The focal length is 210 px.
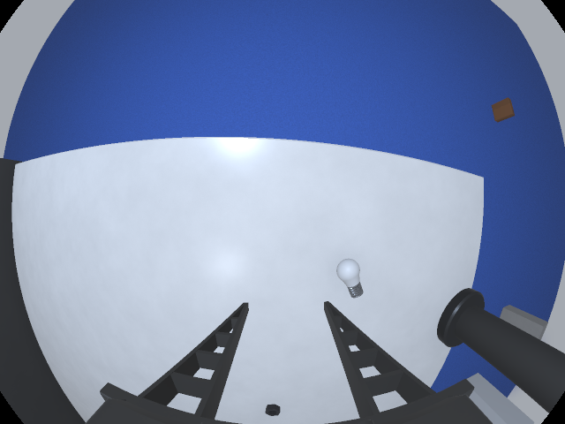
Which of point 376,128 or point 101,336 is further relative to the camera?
point 376,128

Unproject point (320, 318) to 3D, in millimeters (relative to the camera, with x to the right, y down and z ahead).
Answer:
(40, 114, 201)

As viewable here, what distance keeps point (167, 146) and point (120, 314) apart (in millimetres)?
237

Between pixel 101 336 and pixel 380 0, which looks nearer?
pixel 101 336

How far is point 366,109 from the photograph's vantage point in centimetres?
90.2

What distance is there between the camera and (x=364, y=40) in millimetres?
891

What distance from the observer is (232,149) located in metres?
0.199

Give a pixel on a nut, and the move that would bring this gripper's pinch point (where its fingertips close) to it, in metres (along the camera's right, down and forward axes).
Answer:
(271, 408), offset (-0.018, 0.213, 0.078)

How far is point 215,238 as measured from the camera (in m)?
0.201

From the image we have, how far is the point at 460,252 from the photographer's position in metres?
0.199

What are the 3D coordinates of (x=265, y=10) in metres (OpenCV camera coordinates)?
(-0.111, -1.302, 0.890)

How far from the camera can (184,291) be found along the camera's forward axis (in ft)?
0.663

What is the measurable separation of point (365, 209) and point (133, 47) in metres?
1.826

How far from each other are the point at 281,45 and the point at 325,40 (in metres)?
0.262

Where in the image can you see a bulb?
[350,276]

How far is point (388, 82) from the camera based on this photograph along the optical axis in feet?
2.940

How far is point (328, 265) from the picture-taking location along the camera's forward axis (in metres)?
0.200

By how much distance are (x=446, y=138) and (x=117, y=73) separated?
2.189 m

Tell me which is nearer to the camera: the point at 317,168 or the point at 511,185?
the point at 317,168
